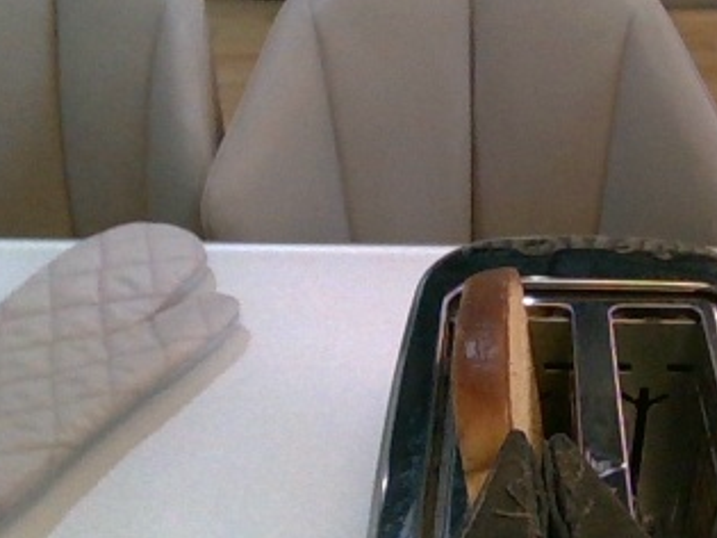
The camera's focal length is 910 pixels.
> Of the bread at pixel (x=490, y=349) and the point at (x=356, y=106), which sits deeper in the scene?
point at (x=356, y=106)
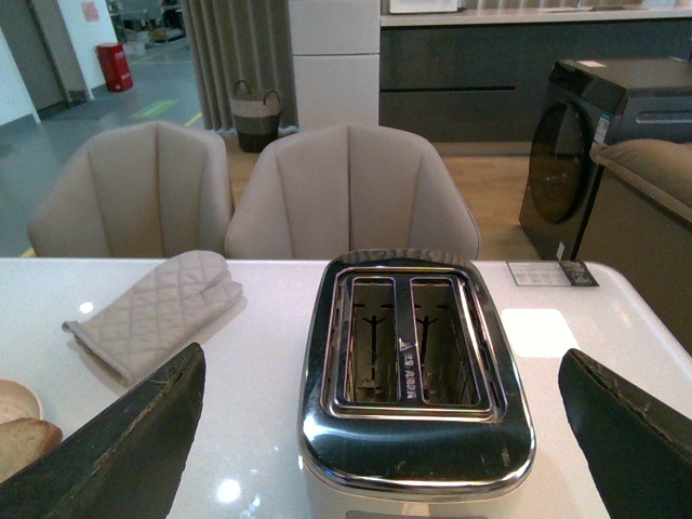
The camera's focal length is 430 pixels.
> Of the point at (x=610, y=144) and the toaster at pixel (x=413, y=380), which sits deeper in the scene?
point at (x=610, y=144)
